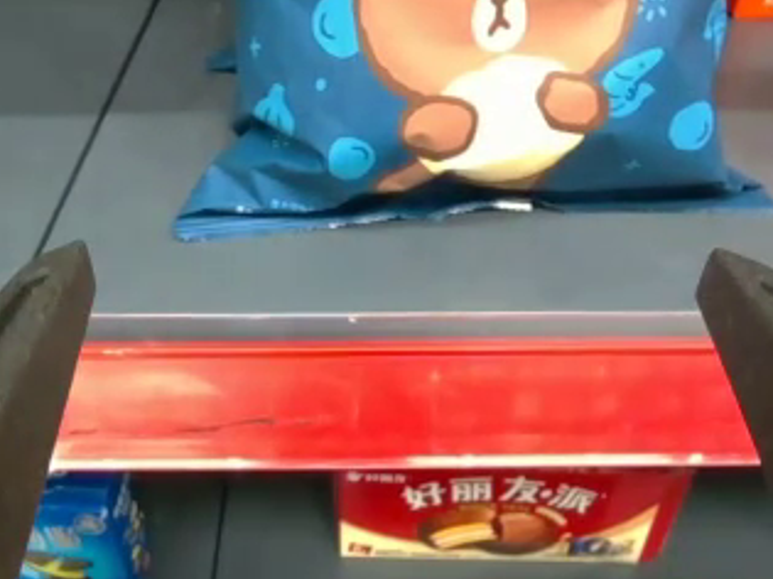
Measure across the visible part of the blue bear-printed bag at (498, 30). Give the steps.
True size ~ 15.4 cm
Edges: (237, 46), (727, 17)
Size in the image = sqrt((727 - 237)**2 + (46 - 17)**2) = 491 px
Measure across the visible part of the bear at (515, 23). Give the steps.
True size ~ 8.1 cm
Edges: (359, 23), (631, 23)
Size in the image = 631 - 359 = 272 px
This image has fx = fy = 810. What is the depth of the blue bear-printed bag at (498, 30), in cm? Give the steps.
Distance from the camera = focal length * true size / size in the image = 810 * 15.4 / 491 = 25.4 cm
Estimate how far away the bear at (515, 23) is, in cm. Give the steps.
Distance from the camera = focal length * true size / size in the image = 810 * 8.1 / 272 = 24.1 cm
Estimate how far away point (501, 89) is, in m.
0.24
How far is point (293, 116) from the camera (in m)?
0.25
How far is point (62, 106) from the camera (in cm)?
35.1
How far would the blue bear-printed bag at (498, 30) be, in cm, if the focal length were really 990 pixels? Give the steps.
Distance from the camera = focal length * true size / size in the image = 990 * 15.4 / 491 = 31.1 cm
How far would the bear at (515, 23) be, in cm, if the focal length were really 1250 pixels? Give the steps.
Distance from the camera = focal length * true size / size in the image = 1250 * 8.1 / 272 = 37.2 cm
